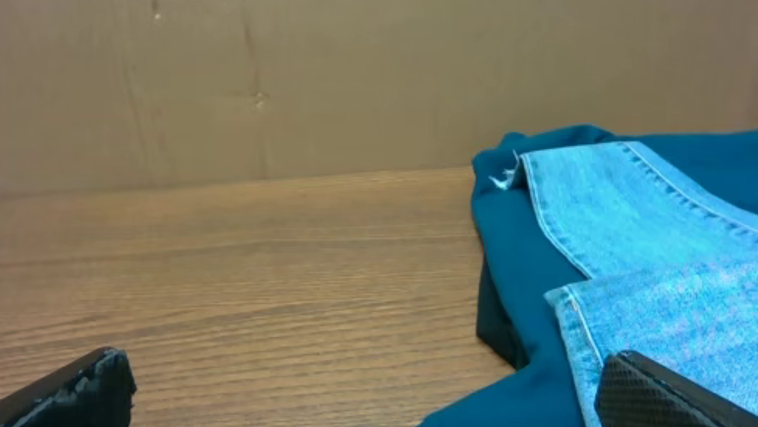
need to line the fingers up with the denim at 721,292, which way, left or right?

Right.

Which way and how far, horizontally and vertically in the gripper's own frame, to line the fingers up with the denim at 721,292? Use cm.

20.0 centimeters right, 9.7 centimeters down.

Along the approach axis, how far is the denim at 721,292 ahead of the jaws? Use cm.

16.2 centimeters.

